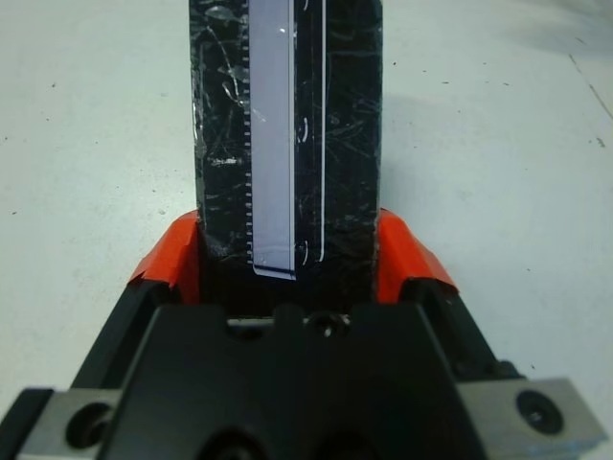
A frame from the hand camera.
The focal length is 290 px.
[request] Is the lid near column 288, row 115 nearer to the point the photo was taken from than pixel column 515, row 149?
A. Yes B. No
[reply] A.
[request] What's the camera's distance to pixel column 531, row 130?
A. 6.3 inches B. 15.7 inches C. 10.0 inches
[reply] A.
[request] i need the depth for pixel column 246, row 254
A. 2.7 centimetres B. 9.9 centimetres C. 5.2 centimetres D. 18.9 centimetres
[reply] B.
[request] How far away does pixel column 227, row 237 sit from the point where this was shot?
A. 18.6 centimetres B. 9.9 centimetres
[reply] B.
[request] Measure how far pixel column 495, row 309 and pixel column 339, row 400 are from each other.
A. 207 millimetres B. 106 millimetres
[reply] B.
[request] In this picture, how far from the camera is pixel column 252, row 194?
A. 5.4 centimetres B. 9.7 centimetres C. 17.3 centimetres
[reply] B.
